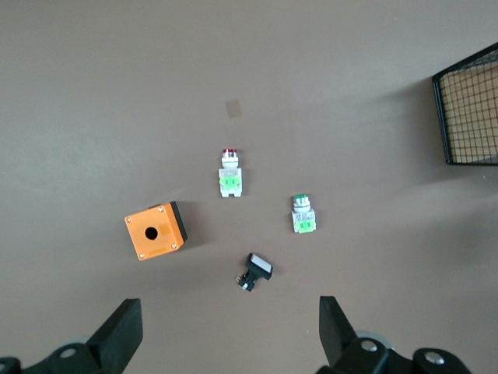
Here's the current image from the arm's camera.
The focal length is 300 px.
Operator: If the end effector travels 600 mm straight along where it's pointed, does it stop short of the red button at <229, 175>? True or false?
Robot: False
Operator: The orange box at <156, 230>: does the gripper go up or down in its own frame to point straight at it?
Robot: down
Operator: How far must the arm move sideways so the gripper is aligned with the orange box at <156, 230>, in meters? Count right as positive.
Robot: -0.148
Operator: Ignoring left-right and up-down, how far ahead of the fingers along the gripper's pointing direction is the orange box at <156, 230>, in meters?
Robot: 0.333
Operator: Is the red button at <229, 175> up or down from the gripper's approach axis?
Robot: up
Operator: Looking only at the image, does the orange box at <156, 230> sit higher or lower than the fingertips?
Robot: Higher
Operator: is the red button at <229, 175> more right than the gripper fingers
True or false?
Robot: False
